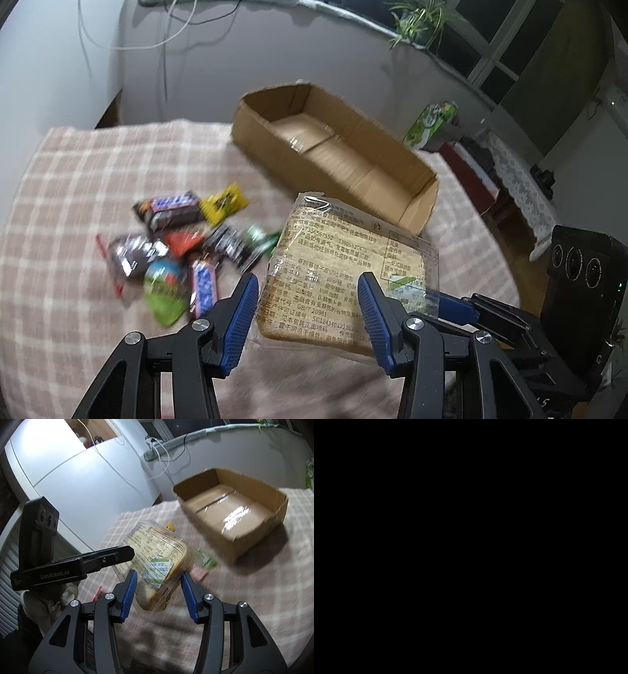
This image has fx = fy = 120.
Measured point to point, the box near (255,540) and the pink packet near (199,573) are 10.5cm apart.
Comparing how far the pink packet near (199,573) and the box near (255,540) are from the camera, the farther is the pink packet.
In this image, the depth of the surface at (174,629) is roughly 14.5cm.
